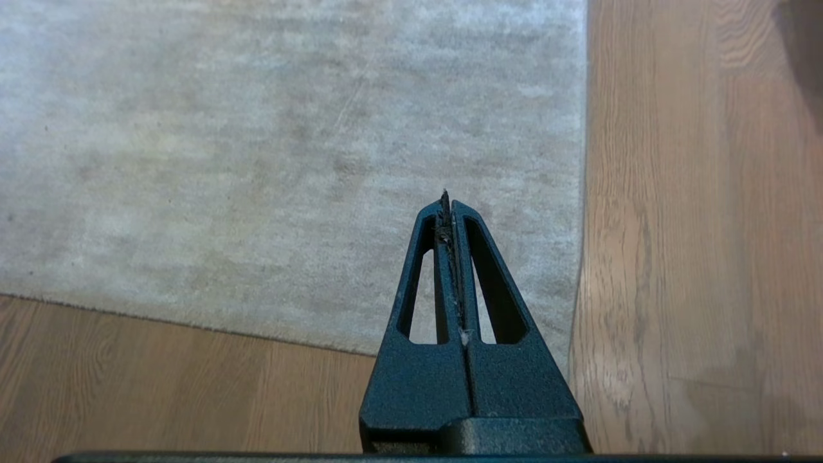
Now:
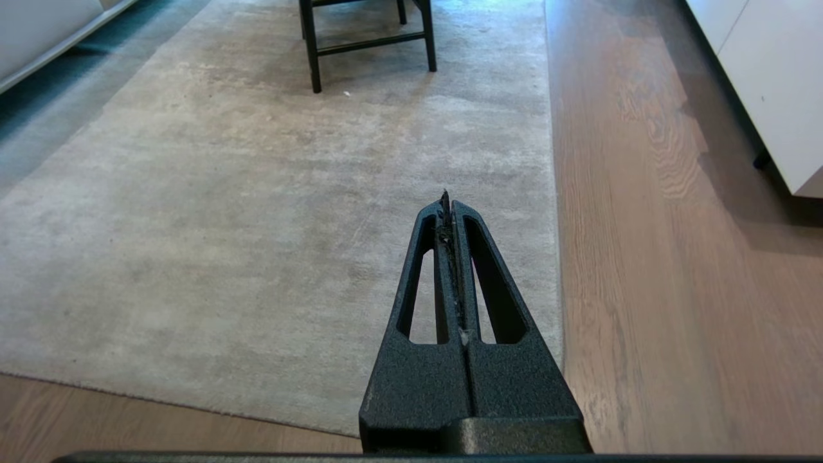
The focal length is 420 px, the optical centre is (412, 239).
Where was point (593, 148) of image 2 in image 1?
out of view
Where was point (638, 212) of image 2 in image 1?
[685, 86]
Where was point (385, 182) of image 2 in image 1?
[374, 47]
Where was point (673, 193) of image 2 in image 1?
[732, 60]
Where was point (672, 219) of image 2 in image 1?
[726, 96]
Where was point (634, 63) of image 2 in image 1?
out of view
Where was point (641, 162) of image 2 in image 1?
[697, 17]
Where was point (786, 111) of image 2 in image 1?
out of view
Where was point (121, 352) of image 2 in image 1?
[82, 262]
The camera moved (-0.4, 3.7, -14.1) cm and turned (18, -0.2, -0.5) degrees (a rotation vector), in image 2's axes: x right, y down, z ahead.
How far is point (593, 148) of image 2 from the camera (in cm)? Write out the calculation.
Match in image 1: out of view, so can't triangulate
Depth by eye: about 117.3 cm
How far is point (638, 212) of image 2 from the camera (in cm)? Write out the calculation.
Match in image 1: (685, 86)
Lens distortion: small
Without the rotation = (685, 86) rotated by (-18, 0.2, 0.5) degrees = (672, 226)
Shift in x = 672 - 638 = 34 px
Pixels from centre = 672 - 412 = 260 px
Depth = (focal length * move right - pixels from centre * move ahead) / shift = (420 * (-0.4) - 260 * (-14.1)) / 34 = (-168 - (-3666)) / 34 = 3498 / 34 = 102.9 cm
